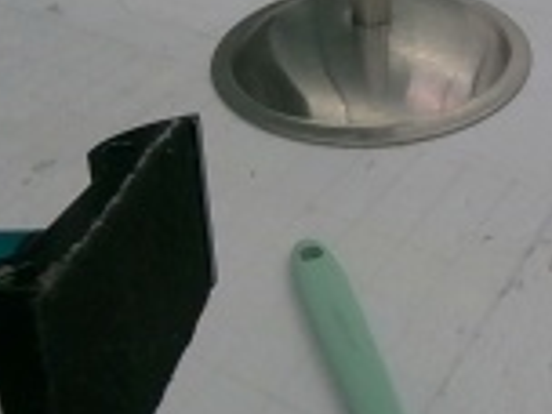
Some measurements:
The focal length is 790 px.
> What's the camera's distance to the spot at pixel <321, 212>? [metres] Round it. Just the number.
0.28
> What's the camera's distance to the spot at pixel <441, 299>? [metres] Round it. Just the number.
0.25
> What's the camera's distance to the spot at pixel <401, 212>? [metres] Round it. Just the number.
0.28
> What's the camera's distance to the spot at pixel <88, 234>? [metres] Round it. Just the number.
0.08
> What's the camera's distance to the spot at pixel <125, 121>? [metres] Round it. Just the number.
0.34
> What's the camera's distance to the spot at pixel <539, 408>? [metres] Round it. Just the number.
0.21
